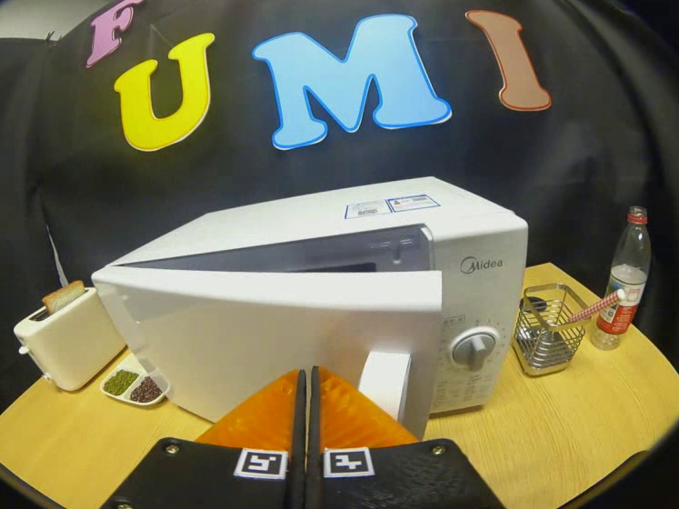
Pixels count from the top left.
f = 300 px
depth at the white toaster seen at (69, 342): 0.334 metres
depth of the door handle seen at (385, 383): 0.117 metres
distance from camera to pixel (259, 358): 0.161 metres
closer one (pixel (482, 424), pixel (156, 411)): pixel (482, 424)
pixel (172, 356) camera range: 0.211 metres
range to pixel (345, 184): 0.560 metres
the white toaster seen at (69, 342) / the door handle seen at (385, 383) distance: 0.543 metres
